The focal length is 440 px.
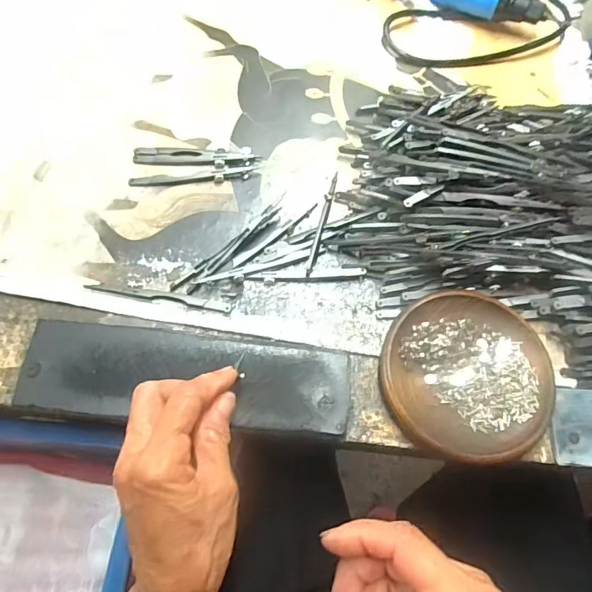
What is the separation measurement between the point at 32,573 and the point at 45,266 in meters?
0.235

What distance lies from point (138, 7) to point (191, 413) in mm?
438

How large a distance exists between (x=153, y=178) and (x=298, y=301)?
162 mm

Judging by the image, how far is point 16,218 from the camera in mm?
350

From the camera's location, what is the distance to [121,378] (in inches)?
11.35

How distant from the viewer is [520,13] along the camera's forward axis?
17.53 inches

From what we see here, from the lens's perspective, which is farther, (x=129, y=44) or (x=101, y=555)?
(x=129, y=44)

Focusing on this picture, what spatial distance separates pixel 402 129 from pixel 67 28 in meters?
0.353

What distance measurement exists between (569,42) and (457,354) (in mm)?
394

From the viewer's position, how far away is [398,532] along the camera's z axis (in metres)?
0.204

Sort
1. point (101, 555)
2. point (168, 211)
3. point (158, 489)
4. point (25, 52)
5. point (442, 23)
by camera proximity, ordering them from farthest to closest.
point (442, 23), point (25, 52), point (168, 211), point (101, 555), point (158, 489)

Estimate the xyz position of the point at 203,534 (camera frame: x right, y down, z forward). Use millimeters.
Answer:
(-45, 115, 214)

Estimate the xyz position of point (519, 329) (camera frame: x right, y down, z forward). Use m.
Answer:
(0.160, 0.024, 0.316)

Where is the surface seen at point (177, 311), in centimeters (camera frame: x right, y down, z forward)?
(-8.7, 1.1, 32.3)

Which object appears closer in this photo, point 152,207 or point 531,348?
point 531,348

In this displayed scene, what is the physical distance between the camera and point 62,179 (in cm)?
36.7

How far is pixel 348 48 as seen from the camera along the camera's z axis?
1.482ft

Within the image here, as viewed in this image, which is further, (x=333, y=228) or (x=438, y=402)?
(x=333, y=228)

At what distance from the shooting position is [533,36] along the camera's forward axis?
1.538 feet

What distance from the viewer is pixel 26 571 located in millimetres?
339

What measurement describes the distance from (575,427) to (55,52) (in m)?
0.548

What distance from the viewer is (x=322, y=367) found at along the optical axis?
0.984ft

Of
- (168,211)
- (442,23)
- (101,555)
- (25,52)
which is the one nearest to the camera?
(101,555)
